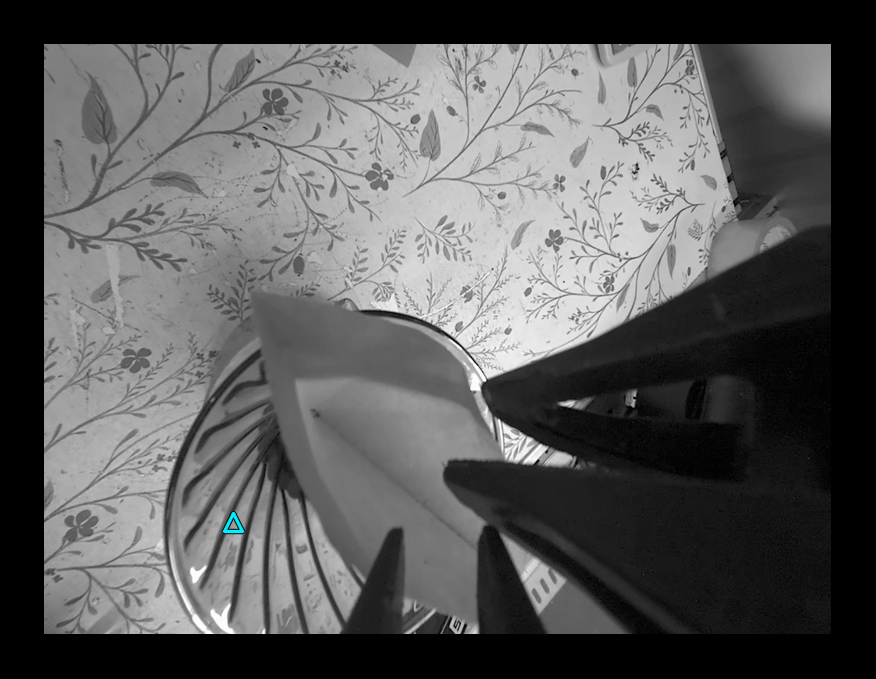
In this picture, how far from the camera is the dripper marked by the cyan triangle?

Around 134 millimeters

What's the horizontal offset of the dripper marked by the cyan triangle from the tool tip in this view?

Left 66 millimeters

